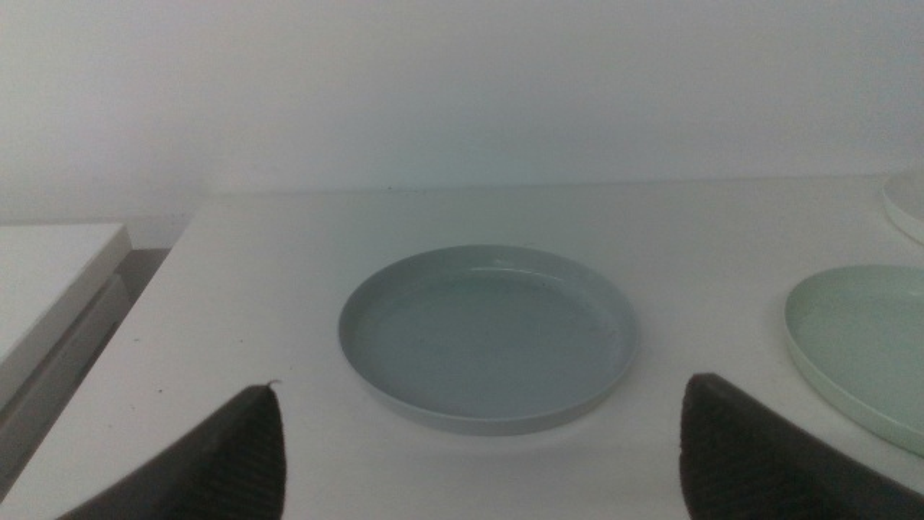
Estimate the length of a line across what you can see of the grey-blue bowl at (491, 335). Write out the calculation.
Real span ≈ 18.1 cm
Edges: (340, 340), (635, 340)
Span in the image = 635 − 340 = 295 px
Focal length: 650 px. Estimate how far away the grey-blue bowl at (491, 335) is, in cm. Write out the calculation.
Distance = focal length × real span / span in the image = 650 × 18.1 / 295 = 39.9 cm
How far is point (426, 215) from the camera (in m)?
0.579
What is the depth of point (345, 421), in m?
0.357
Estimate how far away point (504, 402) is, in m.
0.364
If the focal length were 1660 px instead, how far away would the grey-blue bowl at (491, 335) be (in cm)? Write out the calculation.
Distance = focal length × real span / span in the image = 1660 × 18.1 / 295 = 101.9 cm
